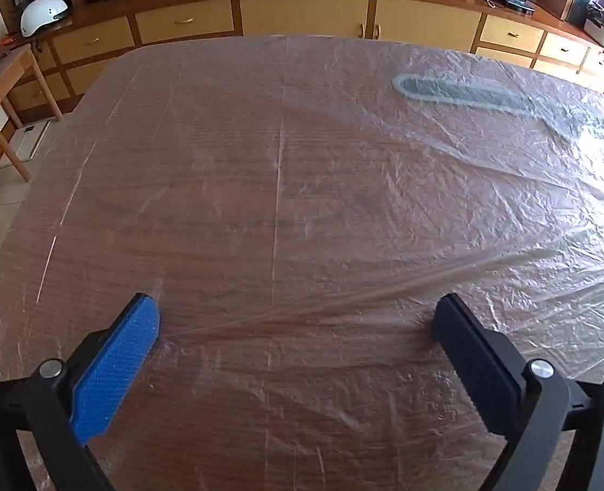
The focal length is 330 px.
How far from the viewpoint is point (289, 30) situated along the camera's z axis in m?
1.207

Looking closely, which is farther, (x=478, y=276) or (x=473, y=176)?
(x=473, y=176)

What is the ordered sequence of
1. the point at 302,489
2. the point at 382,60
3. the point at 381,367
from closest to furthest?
the point at 302,489 < the point at 381,367 < the point at 382,60

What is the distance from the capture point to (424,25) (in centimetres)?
120.0

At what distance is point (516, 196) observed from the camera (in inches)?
5.54

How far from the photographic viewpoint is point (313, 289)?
0.384ft

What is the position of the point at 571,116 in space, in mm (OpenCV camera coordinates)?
(216, -94, 183)

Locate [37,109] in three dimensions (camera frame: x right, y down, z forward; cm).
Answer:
(-146.8, -70.1, 127.7)

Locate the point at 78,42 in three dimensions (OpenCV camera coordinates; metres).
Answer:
(-1.039, -0.902, 1.051)

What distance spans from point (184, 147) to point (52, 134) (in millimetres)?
1731

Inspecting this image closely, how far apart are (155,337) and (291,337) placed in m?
0.047

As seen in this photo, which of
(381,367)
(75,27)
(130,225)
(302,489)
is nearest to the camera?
(302,489)

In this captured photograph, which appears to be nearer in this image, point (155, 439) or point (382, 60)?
point (155, 439)

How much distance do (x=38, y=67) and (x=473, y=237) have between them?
181.9 cm

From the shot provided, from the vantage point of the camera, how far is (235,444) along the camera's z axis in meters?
0.090

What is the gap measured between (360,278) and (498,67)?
22.6cm

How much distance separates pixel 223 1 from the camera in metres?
1.053

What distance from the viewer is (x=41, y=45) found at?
0.996 meters

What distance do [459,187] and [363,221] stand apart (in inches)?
2.08

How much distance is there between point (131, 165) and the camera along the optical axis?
0.474 feet

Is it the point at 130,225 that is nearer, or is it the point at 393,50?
the point at 130,225

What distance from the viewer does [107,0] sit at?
3.480 feet

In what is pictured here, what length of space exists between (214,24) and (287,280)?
1.431 meters
